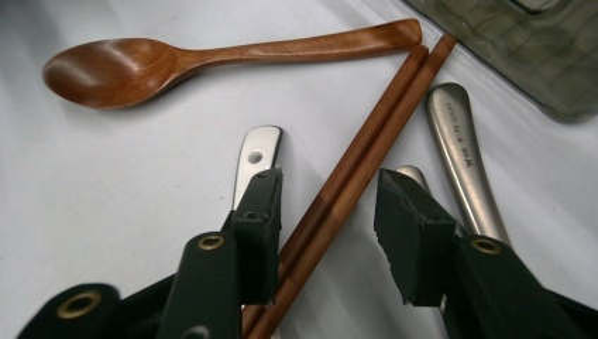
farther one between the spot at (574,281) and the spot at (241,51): The spot at (241,51).
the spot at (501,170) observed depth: 12.0 centimeters.
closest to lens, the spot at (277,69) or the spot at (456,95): The spot at (456,95).
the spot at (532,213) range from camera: 11.3 centimeters.
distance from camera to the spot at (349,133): 13.5 centimeters.
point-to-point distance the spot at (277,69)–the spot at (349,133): 5.1 centimeters.
